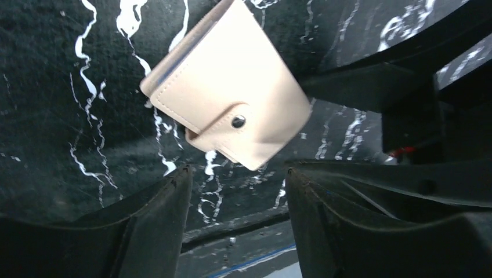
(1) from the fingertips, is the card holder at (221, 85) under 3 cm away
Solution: No.
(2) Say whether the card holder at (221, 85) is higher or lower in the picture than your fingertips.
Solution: Higher.
